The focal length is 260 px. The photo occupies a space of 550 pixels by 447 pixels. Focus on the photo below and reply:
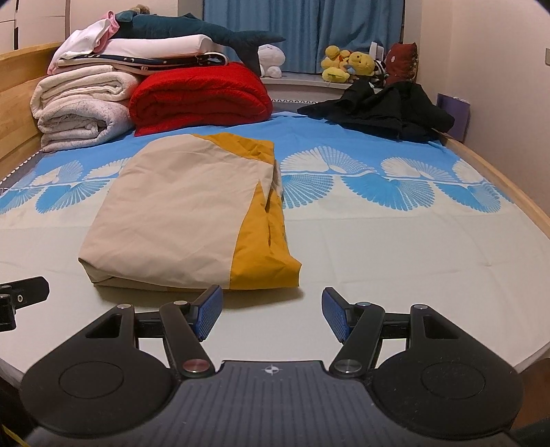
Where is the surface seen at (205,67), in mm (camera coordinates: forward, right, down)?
(875, -282, -675)

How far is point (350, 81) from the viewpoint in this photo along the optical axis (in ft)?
4.48

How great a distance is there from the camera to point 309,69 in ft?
6.00

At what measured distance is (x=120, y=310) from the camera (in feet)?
0.27

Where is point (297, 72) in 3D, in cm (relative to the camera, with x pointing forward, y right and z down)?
(179.8, 19.5, -128.8)

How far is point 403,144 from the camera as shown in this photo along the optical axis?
0.90 meters

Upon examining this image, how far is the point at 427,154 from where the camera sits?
83.9cm

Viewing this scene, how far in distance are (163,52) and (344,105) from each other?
2.855 ft

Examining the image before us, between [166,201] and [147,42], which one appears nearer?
[166,201]

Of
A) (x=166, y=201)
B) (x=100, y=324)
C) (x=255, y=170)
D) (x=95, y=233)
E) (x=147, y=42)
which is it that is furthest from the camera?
(x=147, y=42)

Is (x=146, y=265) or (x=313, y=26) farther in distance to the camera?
(x=313, y=26)

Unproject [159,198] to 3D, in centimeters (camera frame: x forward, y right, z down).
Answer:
(37.7, -18.0, -5.2)

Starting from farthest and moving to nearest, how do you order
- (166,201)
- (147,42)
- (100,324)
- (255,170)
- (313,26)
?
(313,26) → (147,42) → (255,170) → (166,201) → (100,324)

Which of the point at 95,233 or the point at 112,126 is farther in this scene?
the point at 112,126

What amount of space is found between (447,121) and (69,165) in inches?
62.45

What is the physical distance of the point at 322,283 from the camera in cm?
35.1

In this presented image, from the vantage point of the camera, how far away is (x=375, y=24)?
1.56m

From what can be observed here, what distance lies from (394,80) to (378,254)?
1476 millimetres

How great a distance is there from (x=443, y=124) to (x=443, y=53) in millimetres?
801

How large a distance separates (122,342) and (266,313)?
266mm

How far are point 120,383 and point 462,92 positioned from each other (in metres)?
1.86

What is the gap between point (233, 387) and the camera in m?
0.05

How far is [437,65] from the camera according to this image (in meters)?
1.15
